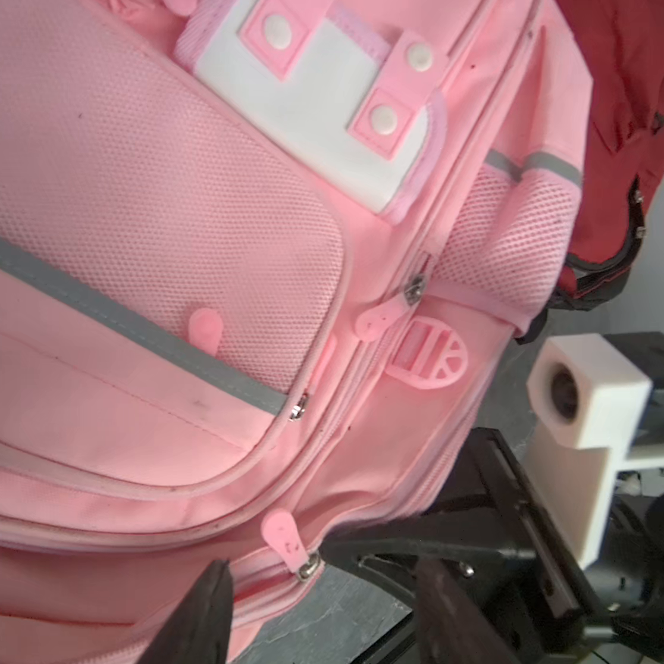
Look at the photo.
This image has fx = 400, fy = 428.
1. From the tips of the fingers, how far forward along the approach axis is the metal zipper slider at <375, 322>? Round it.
about 4 in
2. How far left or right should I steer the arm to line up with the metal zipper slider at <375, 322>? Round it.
1 in to the right
